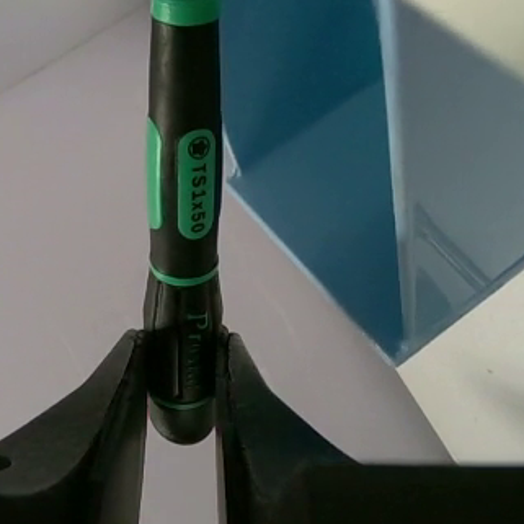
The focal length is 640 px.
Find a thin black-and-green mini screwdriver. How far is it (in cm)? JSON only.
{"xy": [185, 121], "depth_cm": 10.3}
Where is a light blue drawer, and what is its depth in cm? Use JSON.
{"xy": [410, 170], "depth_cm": 9.1}
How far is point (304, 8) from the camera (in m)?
0.158
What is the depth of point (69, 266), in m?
0.772
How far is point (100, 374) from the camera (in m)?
0.113
